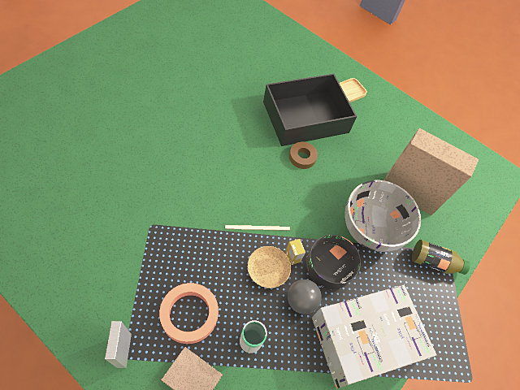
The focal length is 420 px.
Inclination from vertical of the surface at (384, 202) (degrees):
33°
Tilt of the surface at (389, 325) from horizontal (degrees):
0°
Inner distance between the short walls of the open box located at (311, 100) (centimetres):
18 cm
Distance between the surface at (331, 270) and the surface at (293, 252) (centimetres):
11 cm
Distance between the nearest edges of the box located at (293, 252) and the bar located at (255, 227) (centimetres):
5 cm
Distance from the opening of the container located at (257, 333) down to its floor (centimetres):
7 cm
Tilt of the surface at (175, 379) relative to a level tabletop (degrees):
0°
